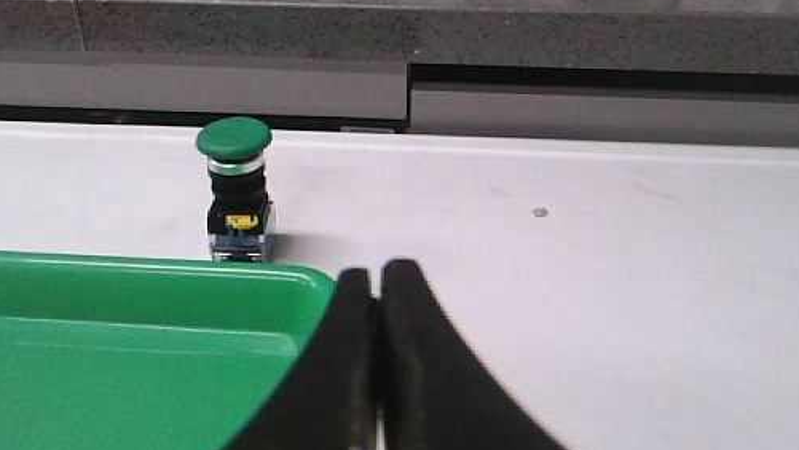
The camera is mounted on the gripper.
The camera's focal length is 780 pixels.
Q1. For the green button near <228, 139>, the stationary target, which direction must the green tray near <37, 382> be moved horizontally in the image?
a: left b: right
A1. b

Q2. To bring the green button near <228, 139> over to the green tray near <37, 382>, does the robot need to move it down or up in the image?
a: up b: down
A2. b

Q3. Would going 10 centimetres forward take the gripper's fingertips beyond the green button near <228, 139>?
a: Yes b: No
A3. b

